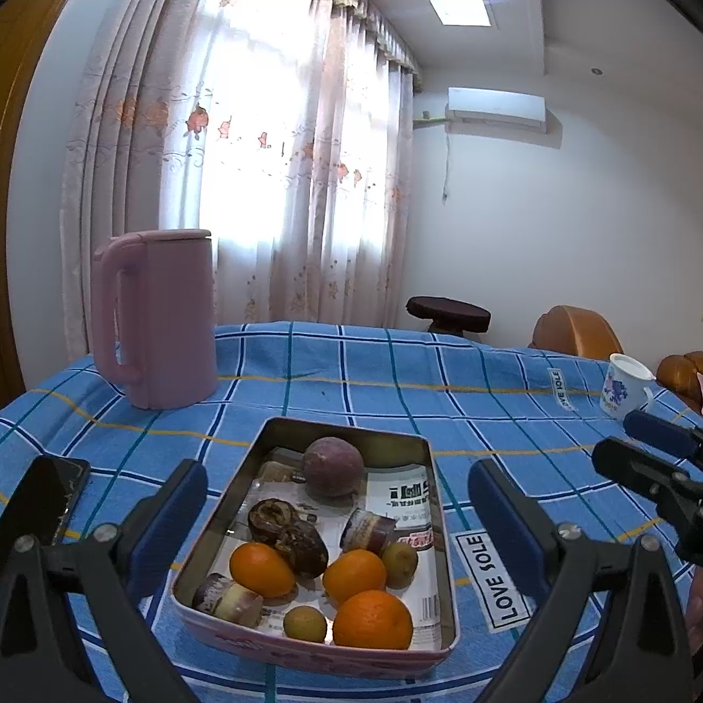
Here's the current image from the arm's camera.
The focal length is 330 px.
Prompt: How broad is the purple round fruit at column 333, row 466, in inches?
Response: 2.0 in.

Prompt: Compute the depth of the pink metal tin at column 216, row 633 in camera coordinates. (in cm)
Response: 12.0 cm.

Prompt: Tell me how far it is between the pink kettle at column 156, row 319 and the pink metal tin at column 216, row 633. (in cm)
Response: 32.0 cm.

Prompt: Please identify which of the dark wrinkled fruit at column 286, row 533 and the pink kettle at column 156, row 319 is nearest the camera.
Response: The dark wrinkled fruit.

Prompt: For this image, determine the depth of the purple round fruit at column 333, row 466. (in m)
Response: 0.246 m.

